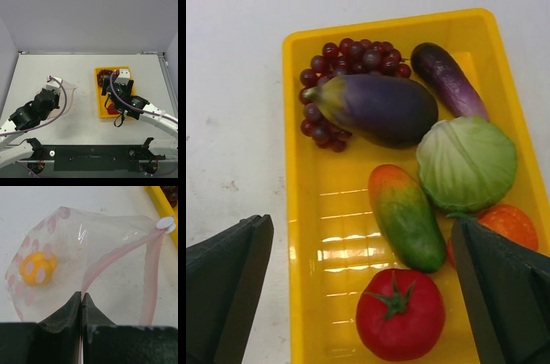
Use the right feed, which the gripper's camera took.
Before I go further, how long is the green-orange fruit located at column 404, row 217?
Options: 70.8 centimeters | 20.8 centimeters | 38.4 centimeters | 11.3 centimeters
11.3 centimeters
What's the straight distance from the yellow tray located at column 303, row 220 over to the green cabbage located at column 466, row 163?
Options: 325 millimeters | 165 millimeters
165 millimeters
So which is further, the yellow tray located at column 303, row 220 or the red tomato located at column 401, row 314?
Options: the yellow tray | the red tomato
the yellow tray
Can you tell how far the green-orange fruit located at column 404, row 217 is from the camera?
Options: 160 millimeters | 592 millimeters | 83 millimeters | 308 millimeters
308 millimeters
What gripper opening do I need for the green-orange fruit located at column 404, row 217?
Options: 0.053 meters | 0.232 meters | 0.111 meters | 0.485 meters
0.053 meters
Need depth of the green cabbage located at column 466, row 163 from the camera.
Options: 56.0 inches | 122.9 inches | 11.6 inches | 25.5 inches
11.6 inches
